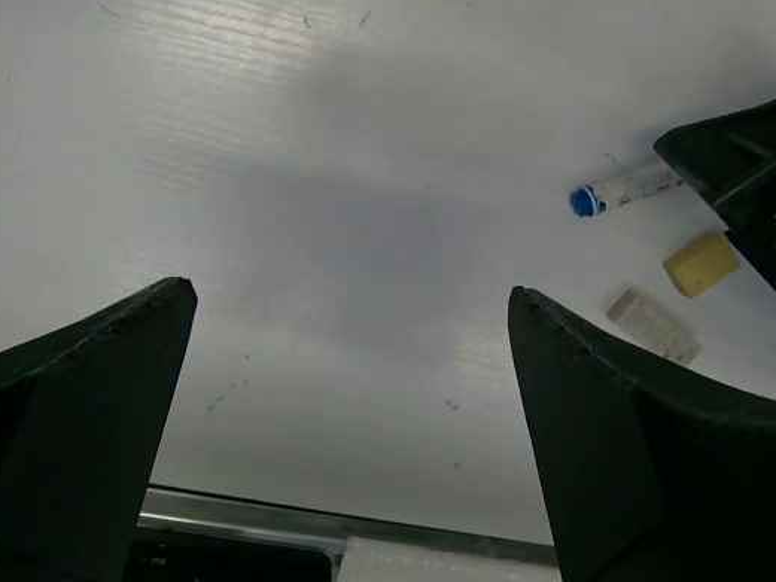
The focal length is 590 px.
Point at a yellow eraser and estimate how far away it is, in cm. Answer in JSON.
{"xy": [700, 265], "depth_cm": 31.0}
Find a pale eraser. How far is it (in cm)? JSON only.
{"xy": [644, 320], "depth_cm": 31.6}
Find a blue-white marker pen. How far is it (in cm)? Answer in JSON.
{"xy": [598, 198], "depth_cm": 29.3}
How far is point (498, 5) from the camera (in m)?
0.278
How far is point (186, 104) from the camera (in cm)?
27.7
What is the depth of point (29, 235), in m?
0.286
